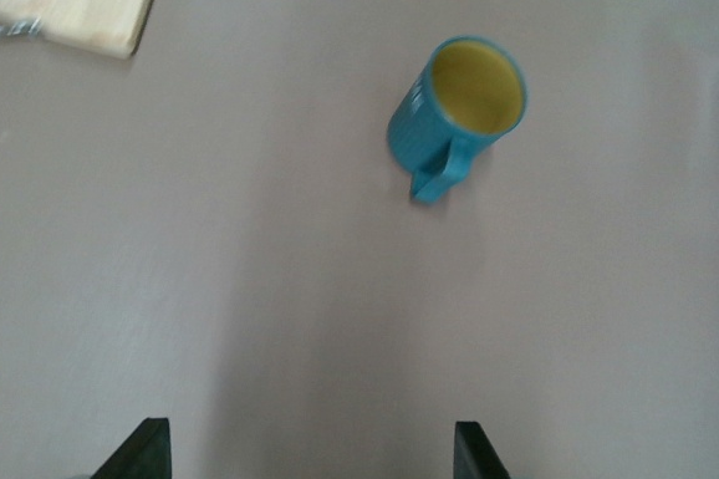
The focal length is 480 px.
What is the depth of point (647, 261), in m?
0.462
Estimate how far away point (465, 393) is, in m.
0.382
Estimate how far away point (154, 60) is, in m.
0.383
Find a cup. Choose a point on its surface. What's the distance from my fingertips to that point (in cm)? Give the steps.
Where the fingertips would meet: at (314, 428), depth ≈ 16.4 cm
Cup: at (467, 98), depth ≈ 38.6 cm
Ahead = object depth − fingertip depth = 38.6 − 16.4 = 22.2 cm
Right of the fingertips ≈ 10.9 cm
Down from the fingertips ≈ -18.1 cm
Straight-line distance = √(ahead² + right² + down²) = √(22.2² + 10.9² + (-18.1)²) = 30.6 cm
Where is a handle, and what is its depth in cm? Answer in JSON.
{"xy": [444, 172], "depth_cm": 34.7}
